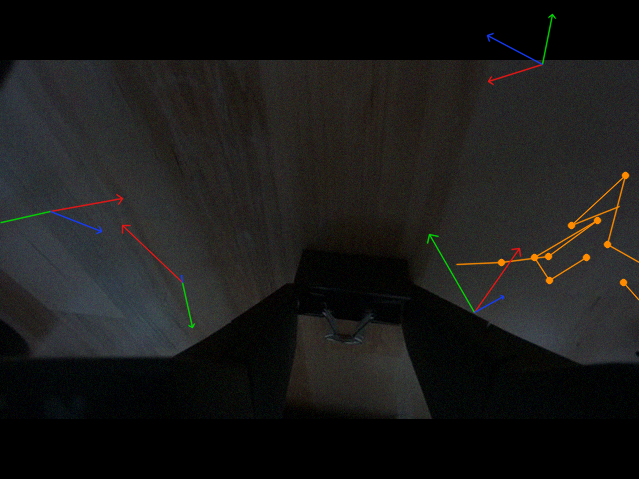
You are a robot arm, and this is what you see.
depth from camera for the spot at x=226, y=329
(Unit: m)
0.072 m.

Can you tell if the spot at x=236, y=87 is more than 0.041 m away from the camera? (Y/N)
Y.

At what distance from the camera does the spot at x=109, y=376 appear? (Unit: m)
0.034 m.

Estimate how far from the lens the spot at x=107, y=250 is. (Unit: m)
0.111 m.

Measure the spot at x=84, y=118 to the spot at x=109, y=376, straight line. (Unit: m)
0.071 m.

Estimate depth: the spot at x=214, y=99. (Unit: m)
0.067 m.

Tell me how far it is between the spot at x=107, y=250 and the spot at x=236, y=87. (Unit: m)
0.081 m.

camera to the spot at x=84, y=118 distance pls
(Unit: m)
0.077 m.

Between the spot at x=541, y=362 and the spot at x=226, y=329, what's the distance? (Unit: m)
0.062 m.

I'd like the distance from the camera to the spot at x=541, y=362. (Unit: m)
0.057 m.

